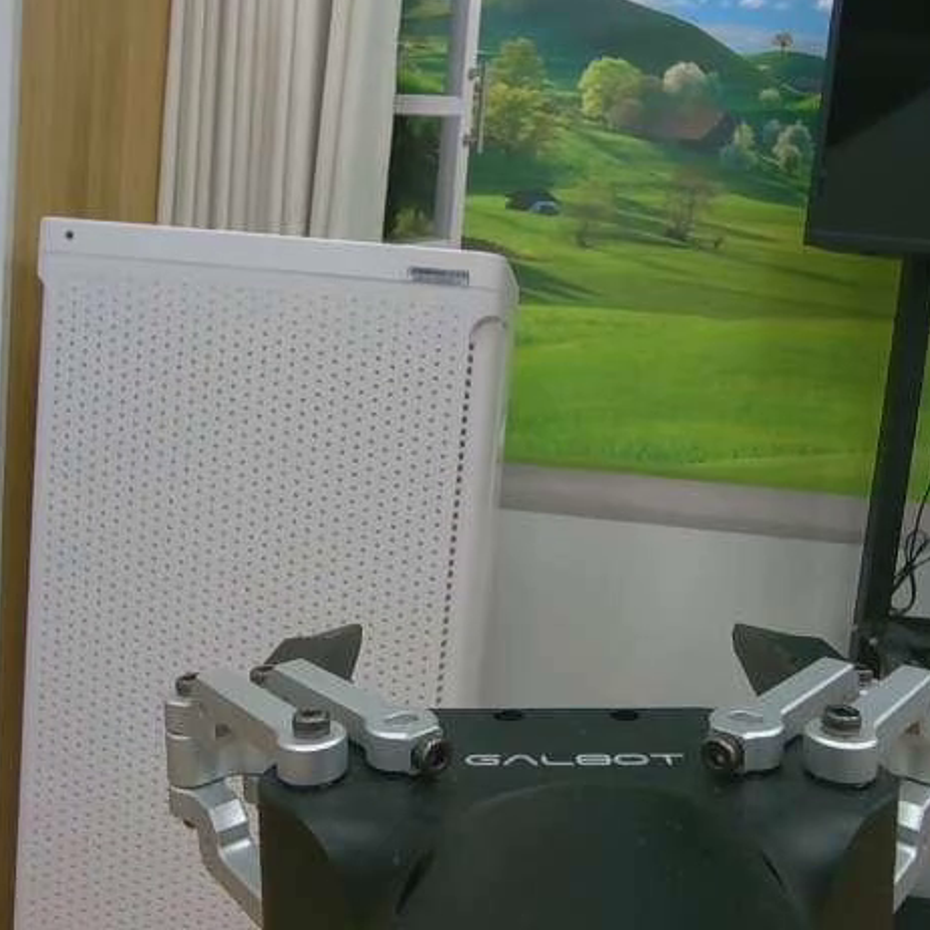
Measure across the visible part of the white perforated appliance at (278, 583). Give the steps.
Real size ~ 56.2 cm
Endpoints: (30, 574), (487, 591)
Size in the image = sqrt((487 - 30)**2 + (591 - 574)**2) = 457 px
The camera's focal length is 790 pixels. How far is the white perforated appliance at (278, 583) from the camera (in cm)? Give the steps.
Depth = focal length * real size / size in the image = 790 * 56.2 / 457 = 97.2 cm
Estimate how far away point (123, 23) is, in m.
1.143
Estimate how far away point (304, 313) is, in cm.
90.5
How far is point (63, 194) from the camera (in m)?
1.053
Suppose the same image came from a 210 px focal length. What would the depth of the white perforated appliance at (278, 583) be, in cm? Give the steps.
Depth = focal length * real size / size in the image = 210 * 56.2 / 457 = 25.8 cm
